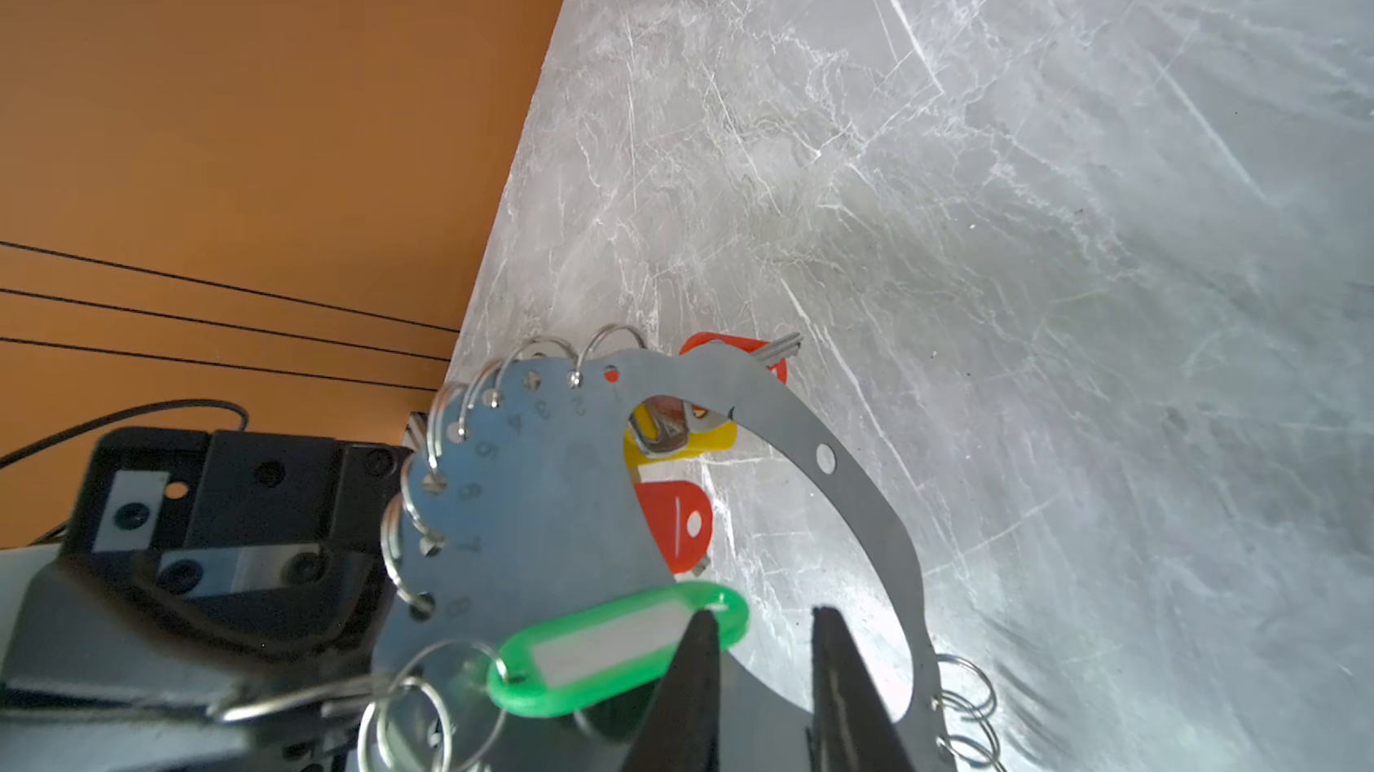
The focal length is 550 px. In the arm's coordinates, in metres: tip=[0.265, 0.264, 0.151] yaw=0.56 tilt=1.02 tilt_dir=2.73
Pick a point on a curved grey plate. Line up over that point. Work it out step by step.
Curved grey plate: at (543, 502)
Spot straight below the gripper: (1022, 568)
Offset right in the picture: about -0.040 m
Offset up in the picture: about 0.021 m
Picture right, in the arm's axes = (cos(yaw), sin(yaw)) = (cos(0.56), sin(0.56)) = (0.847, 0.531)
Picture up, in the arm's axes = (-sin(yaw), cos(yaw)) = (-0.531, 0.847)
Move = offset right * picture right + offset up * picture up = -0.040 * (0.847, 0.531) + 0.021 * (-0.531, 0.847) = (-0.045, -0.003) m
New position = tip + move = (0.265, 0.264) + (-0.045, -0.003) = (0.220, 0.261) m
Length of the move = sqrt((-0.045)^2 + (-0.003)^2) = 0.045 m
Lined up before moving (within 0.02 m)? 0.045 >= 0.02, so no
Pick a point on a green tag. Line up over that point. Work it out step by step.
Green tag: at (609, 648)
Spot straight below the gripper: (1022, 568)
Offset right in the picture: about -0.024 m
Offset up in the picture: about -0.003 m
Picture right, in the arm's axes = (cos(yaw), sin(yaw)) = (cos(0.56), sin(0.56)) = (0.847, 0.531)
Picture up, in the arm's axes = (-sin(yaw), cos(yaw)) = (-0.531, 0.847)
Move = offset right * picture right + offset up * picture up = -0.024 * (0.847, 0.531) + (-0.003) * (-0.531, 0.847) = (-0.019, -0.015) m
New position = tip + move = (0.265, 0.264) + (-0.019, -0.015) = (0.246, 0.249) m
Length of the move = sqrt((-0.019)^2 + (-0.015)^2) = 0.024 m
Lined up before moving (within 0.02 m)? 0.024 >= 0.02, so no
